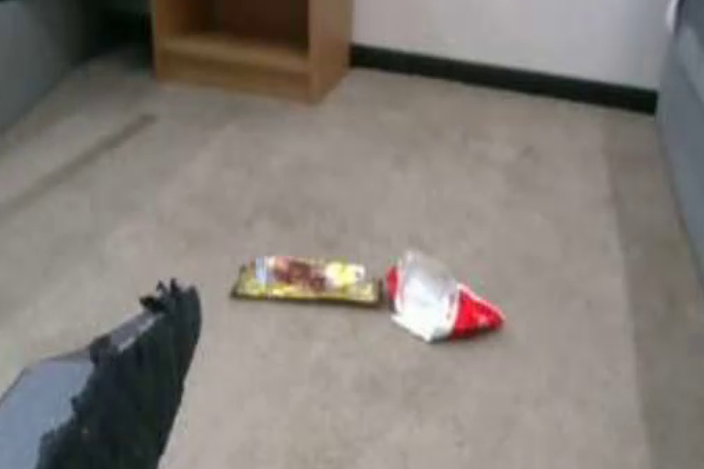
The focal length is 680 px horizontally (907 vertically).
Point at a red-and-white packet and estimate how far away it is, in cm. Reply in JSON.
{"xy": [433, 306], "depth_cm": 89.1}
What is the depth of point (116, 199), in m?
1.11
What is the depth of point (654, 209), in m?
1.27
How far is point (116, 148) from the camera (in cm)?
127.3
